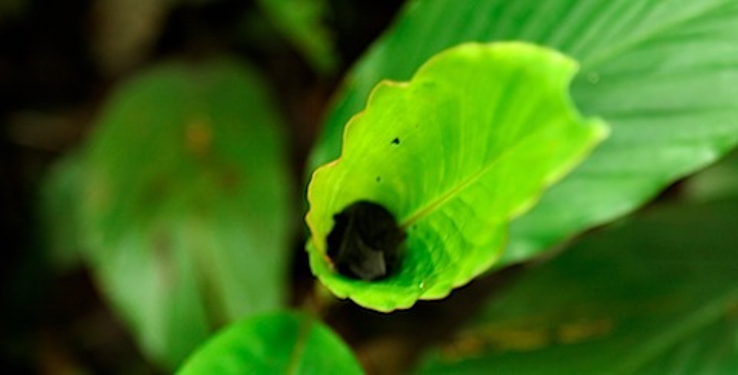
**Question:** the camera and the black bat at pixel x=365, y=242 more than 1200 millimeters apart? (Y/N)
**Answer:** N

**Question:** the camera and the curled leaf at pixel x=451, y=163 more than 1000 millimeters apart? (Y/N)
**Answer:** N

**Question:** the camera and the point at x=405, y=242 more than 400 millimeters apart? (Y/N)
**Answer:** Y

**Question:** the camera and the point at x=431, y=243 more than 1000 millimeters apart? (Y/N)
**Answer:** N

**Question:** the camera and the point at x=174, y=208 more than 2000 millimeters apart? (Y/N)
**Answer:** N

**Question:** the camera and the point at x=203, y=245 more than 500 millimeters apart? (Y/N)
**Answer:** Y

